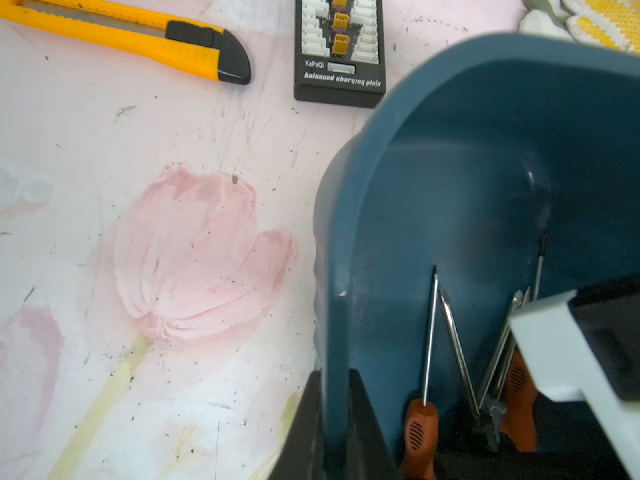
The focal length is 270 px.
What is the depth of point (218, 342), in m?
0.171
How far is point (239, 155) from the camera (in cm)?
19.0
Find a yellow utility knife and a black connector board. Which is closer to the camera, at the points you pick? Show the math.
Yellow utility knife: at (196, 47), depth ≈ 18.0 cm
Black connector board: at (340, 27), depth ≈ 20.0 cm
Compare the depths: 18.0 < 20.0
Answer: yellow utility knife
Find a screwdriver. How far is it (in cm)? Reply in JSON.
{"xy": [420, 434], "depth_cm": 15.6}
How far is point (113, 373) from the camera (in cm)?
15.9
